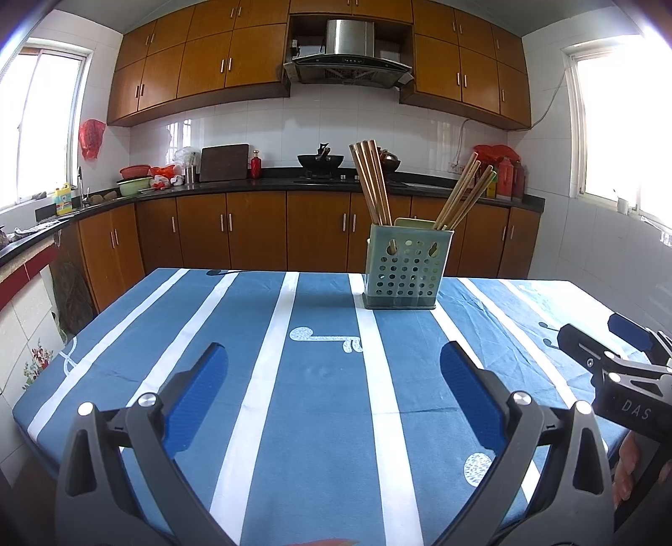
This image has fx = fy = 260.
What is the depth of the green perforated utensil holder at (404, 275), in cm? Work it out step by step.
Actual size ≈ 15.7 cm
Opposite edges: (403, 309), (412, 219)
Apparent size = sqrt((412 - 403)^2 + (309 - 219)^2) = 90 px
Depth = focal length * actual size / apparent size = 260 * 15.7 / 90 = 45.4 cm
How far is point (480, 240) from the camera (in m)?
1.621
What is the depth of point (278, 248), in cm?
159.2
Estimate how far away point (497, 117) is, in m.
1.521
